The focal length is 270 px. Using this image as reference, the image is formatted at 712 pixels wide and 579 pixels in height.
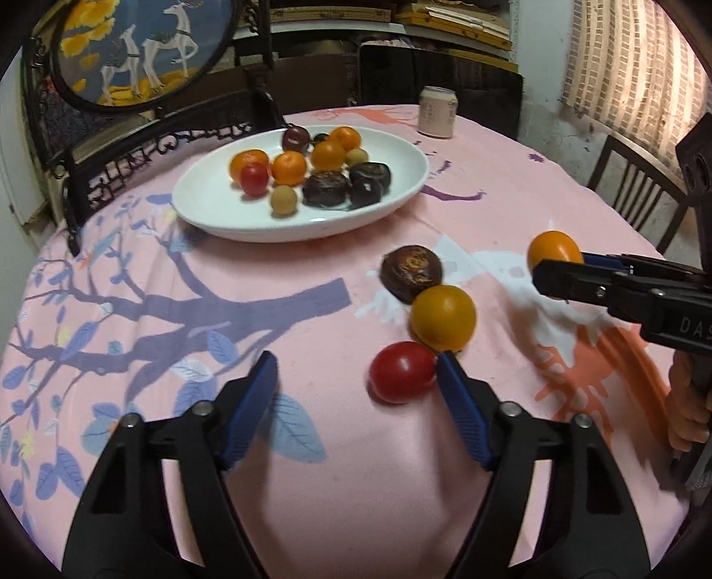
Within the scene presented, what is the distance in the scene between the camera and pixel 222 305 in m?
0.16

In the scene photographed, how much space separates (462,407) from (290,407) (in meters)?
0.08

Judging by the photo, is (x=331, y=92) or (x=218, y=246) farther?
(x=331, y=92)

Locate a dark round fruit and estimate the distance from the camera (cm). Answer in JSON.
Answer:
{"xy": [411, 273], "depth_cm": 16.2}

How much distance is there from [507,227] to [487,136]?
1.109 feet

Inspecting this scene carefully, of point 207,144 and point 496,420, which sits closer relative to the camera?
point 496,420

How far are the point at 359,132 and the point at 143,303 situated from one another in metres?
0.32

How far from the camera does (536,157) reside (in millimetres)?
371

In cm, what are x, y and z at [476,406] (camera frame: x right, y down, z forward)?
(3.9, 4.0, 7.6)

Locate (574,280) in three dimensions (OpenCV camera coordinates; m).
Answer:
(0.103, -0.001, 0.099)

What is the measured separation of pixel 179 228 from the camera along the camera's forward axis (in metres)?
0.21

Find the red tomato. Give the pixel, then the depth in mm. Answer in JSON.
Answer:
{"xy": [402, 372], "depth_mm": 113}

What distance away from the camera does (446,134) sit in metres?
0.41

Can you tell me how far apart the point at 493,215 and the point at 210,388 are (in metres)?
0.28

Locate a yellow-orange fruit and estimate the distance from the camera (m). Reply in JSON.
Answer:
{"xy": [442, 317], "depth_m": 0.129}

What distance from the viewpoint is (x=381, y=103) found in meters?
0.98

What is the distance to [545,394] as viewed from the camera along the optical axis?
0.397 ft

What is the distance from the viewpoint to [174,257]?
0.19 meters

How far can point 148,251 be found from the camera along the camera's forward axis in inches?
7.82

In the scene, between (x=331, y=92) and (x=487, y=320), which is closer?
(x=487, y=320)

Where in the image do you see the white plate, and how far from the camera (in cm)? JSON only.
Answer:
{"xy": [400, 196], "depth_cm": 18.7}
